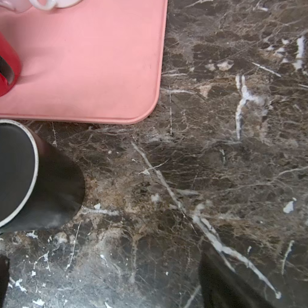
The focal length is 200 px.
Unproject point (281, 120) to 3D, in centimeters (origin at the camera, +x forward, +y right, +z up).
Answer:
(23.6, 11.8, 3.1)

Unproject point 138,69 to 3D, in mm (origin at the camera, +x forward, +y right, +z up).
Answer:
(254, -21, 97)

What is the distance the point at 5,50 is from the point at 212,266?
30.5 centimetres

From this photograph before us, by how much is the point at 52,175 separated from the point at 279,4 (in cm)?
31.0

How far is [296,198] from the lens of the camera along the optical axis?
21.6 centimetres

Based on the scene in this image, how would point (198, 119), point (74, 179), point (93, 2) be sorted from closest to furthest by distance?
point (74, 179) → point (198, 119) → point (93, 2)

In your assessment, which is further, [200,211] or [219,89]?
[219,89]

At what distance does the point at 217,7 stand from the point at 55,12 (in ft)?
0.770

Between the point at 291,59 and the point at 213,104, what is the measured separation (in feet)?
0.295

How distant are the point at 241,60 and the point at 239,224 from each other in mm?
164

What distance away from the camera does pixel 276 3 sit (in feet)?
0.907

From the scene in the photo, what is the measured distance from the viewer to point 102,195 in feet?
0.707

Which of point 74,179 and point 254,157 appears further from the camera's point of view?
point 254,157

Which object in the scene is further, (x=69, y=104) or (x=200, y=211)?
(x=69, y=104)

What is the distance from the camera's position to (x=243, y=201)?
21.5 centimetres

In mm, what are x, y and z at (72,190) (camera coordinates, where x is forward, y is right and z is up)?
(182, -78, -33)

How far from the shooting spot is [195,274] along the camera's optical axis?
19.7 cm

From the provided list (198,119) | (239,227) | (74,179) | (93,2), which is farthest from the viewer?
(93,2)

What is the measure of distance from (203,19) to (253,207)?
212 mm

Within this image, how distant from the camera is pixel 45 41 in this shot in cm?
27.5

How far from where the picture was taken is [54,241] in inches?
7.94

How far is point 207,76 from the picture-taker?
252 mm

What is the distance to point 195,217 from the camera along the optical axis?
211 mm
